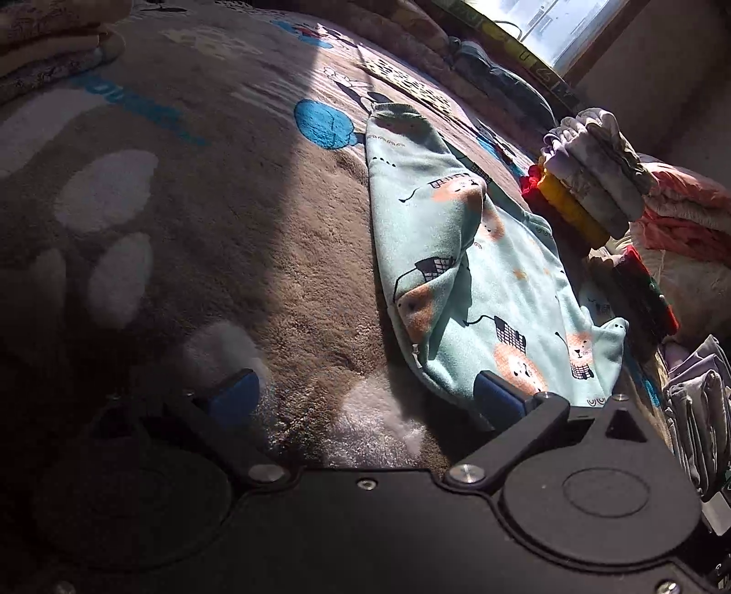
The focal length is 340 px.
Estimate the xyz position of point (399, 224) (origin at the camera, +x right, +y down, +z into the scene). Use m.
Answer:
(0.023, -0.051, 0.245)

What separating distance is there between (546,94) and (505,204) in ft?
4.91

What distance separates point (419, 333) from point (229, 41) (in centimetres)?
52.2

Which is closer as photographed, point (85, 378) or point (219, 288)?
point (85, 378)

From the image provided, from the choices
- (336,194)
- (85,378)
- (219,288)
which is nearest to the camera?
(85,378)

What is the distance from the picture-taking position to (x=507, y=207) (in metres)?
0.47

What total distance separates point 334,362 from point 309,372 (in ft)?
0.05

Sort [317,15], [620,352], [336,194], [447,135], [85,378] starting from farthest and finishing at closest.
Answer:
[317,15]
[447,135]
[620,352]
[336,194]
[85,378]

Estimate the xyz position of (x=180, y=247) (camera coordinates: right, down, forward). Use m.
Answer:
(-0.102, -0.026, 0.165)

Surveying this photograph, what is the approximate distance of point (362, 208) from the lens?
10.65 inches

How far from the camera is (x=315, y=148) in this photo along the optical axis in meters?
0.29

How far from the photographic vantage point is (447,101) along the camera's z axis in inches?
35.22

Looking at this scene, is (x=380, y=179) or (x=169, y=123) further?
(x=380, y=179)

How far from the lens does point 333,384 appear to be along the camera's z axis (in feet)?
0.57

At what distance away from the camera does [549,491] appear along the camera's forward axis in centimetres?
4.9

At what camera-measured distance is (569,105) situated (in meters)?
1.40

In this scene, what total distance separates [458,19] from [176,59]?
1.59 m

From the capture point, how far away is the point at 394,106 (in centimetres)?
38.2

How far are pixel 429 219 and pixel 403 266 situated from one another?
0.161 ft

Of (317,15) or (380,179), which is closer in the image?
(380,179)

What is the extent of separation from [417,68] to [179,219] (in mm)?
1250

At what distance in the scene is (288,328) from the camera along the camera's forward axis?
17.6 cm

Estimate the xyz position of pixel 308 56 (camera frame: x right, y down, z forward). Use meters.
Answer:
(-0.108, -0.433, 0.503)
